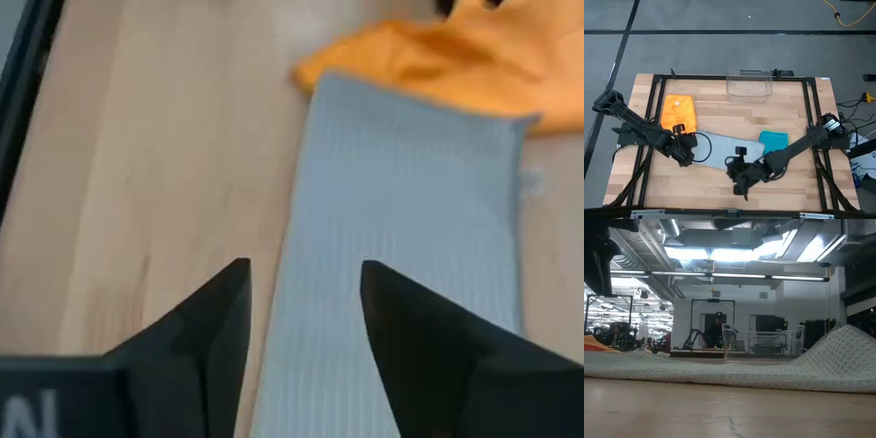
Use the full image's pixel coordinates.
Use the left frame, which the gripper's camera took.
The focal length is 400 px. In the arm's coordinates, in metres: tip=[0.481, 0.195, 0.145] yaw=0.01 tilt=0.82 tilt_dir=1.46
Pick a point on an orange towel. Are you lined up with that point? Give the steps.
Orange towel: pixel (510, 61)
Where the gripper would land if lowered vertically: (254, 356)
Offset right in the image ~ 0.225 m
Offset up in the image ~ 0.253 m
Image right, in the arm's axes = (cos(yaw), sin(yaw)) = (cos(0.01), sin(0.01)) = (1.000, 0.010)
Image up, in the arm's axes = (-sin(yaw), cos(yaw)) = (-0.010, 1.000)
Move = offset right * image right + offset up * image up = 0.225 * (1.000, 0.010) + 0.253 * (-0.010, 1.000) = (0.222, 0.255) m
Goal = tip + move = (0.481, 0.195) + (0.222, 0.255) = (0.703, 0.450) m
Distance to move = sqrt(0.222**2 + 0.255**2) = 0.338 m
Lined up (within 0.02 m)? 0.338 >= 0.02, so no
